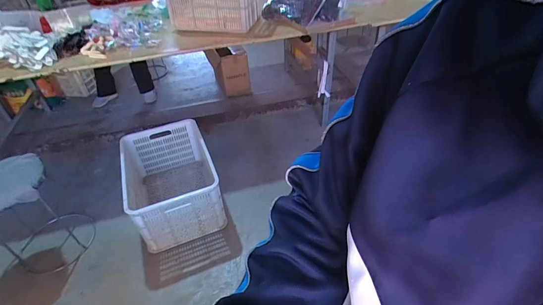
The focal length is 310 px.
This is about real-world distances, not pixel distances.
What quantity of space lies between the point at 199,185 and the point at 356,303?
5.181 ft

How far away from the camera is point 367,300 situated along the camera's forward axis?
0.236 meters

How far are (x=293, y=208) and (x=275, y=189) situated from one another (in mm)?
1399

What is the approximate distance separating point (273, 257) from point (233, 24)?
154.7 cm

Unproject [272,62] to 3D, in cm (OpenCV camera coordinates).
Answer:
(0.7, -81.8, 277.4)

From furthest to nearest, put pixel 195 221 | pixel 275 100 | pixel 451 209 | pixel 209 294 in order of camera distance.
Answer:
pixel 275 100, pixel 195 221, pixel 209 294, pixel 451 209

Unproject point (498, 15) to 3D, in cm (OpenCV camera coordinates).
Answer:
(13.2, -8.0, 17.9)

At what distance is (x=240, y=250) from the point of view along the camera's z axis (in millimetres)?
1439

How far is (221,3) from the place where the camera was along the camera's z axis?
1620 millimetres

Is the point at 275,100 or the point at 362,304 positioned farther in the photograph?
the point at 275,100

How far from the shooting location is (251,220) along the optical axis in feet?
5.196

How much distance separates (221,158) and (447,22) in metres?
1.670

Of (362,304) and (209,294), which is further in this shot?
(209,294)

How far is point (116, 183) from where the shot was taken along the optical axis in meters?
1.838

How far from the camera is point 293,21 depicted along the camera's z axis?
64.85 inches

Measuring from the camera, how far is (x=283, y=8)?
1.697 meters

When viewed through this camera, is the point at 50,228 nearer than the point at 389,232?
No

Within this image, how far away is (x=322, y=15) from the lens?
160.4cm

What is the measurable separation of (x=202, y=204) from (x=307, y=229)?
1134mm

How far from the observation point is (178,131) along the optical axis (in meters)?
1.713

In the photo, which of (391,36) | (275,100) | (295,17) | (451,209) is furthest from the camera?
(275,100)

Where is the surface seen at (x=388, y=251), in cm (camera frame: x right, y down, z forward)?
(8.1, 6.9, 21.4)

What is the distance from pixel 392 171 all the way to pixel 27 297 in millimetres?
1668
